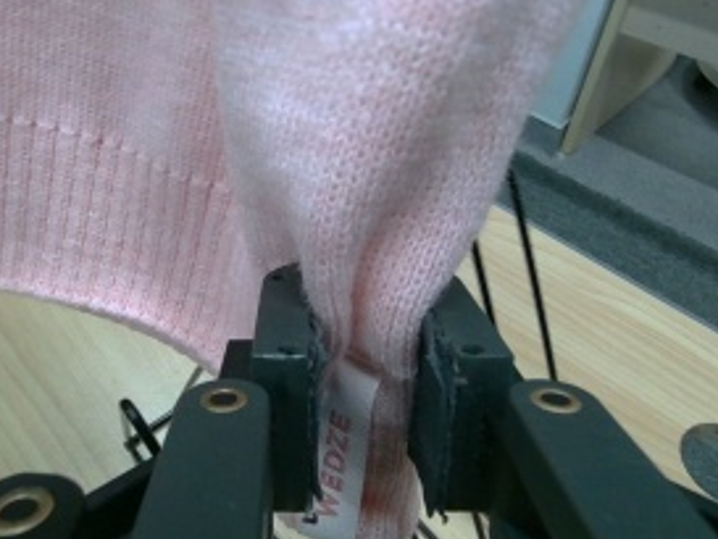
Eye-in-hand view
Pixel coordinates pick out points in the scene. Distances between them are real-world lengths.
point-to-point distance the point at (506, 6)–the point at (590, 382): 32.9 centimetres
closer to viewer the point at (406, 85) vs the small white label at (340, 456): the point at (406, 85)
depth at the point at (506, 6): 7.1 centimetres
